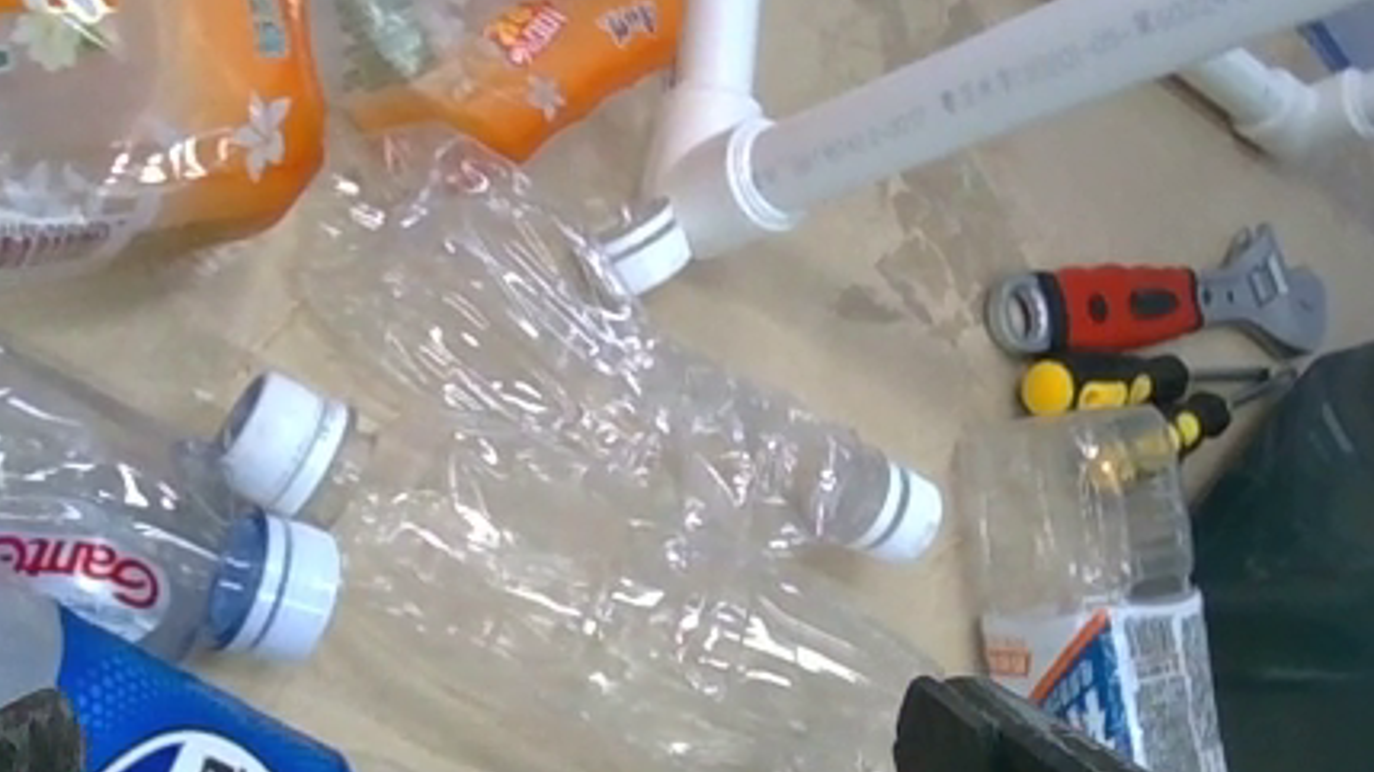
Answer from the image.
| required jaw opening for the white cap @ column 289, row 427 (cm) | 2.5 |
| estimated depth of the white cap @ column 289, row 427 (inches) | 12.5 |
